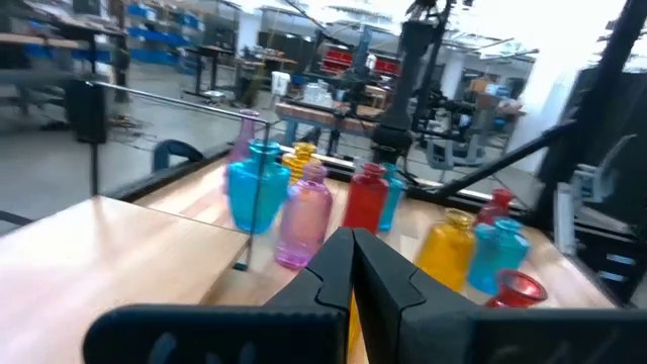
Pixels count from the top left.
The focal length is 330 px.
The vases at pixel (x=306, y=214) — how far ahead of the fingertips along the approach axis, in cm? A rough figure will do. Roughly 26 cm.
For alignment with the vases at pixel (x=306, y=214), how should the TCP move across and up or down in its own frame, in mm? Left by 33 mm / down by 112 mm.
